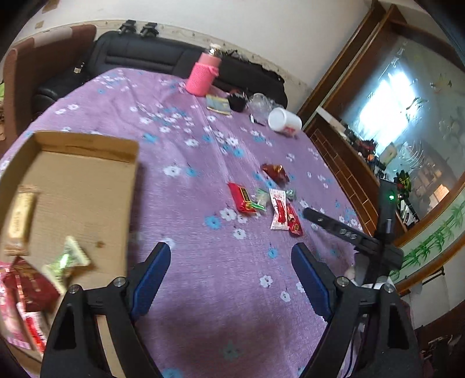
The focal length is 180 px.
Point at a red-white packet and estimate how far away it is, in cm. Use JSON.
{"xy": [278, 196], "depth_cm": 31.6}
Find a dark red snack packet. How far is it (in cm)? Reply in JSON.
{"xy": [293, 219], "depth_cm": 30.8}
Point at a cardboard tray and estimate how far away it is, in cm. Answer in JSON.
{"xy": [83, 175], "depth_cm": 18.6}
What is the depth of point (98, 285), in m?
0.125
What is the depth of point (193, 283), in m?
0.182
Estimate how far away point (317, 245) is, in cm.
32.1
